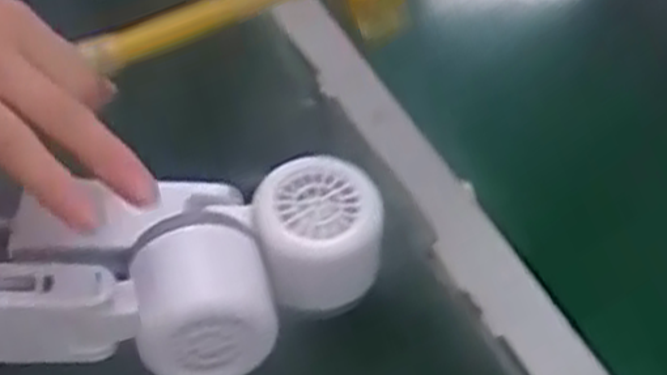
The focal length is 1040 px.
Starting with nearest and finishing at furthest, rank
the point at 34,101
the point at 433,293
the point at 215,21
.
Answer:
the point at 34,101
the point at 215,21
the point at 433,293

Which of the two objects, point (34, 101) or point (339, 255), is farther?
point (339, 255)

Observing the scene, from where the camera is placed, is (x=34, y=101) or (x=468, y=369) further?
(x=468, y=369)

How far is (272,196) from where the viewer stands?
17.91 inches

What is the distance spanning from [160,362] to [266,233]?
0.07 metres

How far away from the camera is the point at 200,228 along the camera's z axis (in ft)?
1.41

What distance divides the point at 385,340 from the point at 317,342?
0.03 metres

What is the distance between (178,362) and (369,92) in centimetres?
24.0

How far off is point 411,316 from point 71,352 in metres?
0.15

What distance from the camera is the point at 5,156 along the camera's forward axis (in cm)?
36.3

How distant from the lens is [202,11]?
0.42m

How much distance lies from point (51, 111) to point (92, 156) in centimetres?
2.3

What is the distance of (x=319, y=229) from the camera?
445 mm

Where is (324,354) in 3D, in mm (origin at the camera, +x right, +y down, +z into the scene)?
(-4, 71, 449)

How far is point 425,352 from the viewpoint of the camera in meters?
0.46

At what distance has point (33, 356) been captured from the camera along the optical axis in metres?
0.42

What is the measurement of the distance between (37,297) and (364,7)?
179mm

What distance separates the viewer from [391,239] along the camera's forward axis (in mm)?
504

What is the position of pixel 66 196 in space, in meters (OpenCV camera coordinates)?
(-0.099, 0.004, 0.379)

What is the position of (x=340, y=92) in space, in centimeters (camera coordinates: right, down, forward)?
(0.4, -5.5, 60.2)

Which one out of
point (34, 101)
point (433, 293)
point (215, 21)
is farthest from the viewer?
point (433, 293)

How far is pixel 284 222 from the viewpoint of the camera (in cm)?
44.5
